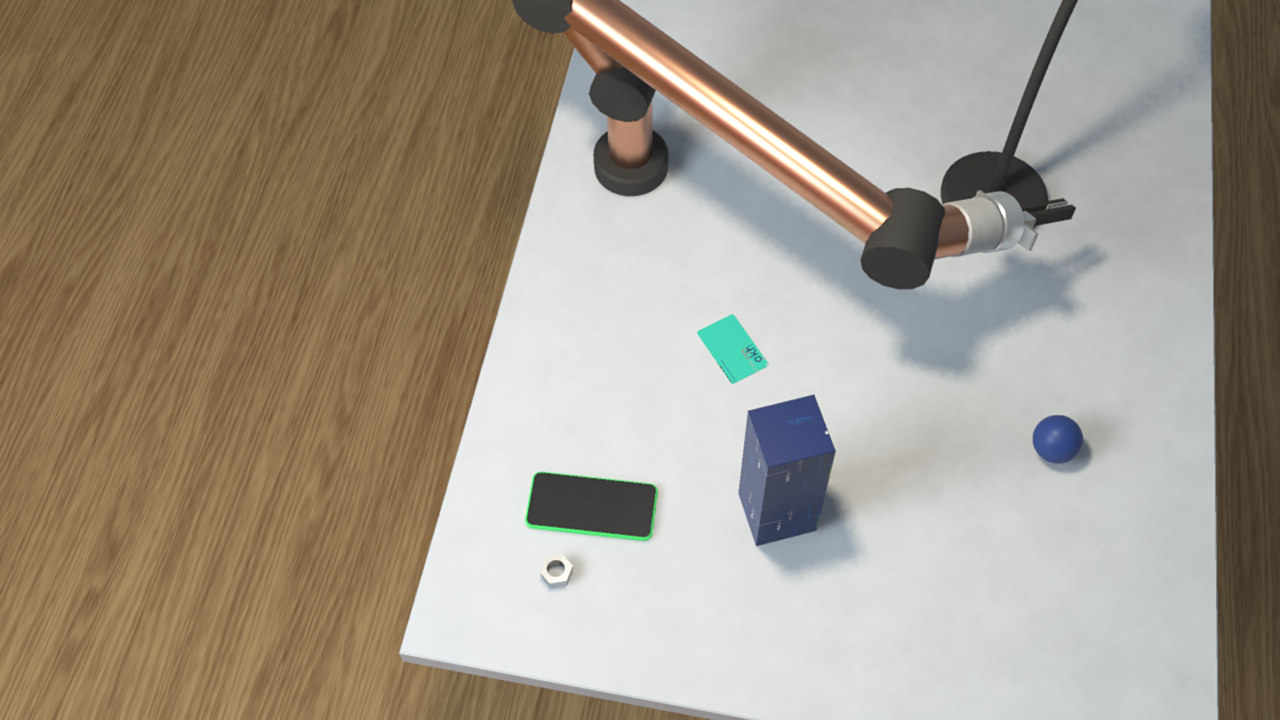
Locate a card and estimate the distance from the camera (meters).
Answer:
[732,348], 1.741 meters

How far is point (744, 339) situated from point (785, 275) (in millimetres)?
110

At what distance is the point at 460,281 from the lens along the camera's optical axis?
283.4cm

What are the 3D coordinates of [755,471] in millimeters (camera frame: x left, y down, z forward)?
(-122, 118, 1505)

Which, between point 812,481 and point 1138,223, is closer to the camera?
point 812,481

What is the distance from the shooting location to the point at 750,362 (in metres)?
1.731

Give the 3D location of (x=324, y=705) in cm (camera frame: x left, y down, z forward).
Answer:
(53.4, 58.4, 240.2)

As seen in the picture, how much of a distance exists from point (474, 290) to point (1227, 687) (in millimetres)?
1551

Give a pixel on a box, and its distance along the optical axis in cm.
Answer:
[785,469], 144.9 cm

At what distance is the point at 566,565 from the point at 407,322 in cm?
129.7

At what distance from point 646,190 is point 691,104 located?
0.291m

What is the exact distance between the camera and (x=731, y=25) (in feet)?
6.596

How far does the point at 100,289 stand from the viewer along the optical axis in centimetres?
283.3

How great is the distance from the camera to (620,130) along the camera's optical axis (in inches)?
69.93

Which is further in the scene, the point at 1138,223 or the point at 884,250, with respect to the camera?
the point at 1138,223

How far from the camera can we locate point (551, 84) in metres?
3.091

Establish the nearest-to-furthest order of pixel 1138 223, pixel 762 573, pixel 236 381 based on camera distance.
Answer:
pixel 762 573
pixel 1138 223
pixel 236 381

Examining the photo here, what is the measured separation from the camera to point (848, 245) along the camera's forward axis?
1.817m

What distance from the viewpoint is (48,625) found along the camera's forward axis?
247.9cm
